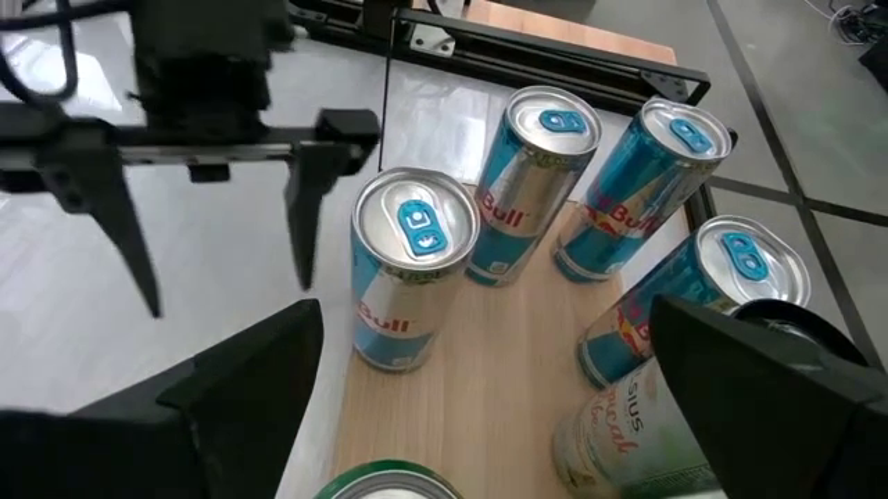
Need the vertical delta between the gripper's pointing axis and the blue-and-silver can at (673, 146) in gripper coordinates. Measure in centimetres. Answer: 2.4 cm up
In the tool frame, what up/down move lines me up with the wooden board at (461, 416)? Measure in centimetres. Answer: 13.5 cm down
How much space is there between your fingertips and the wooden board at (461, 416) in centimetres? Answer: 18.3 cm
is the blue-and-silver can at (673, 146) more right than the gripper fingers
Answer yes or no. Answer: yes
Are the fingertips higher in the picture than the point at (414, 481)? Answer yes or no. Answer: yes
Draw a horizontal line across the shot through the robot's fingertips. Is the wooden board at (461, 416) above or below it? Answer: below
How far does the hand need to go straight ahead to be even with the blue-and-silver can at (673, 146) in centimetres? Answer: 14.8 cm
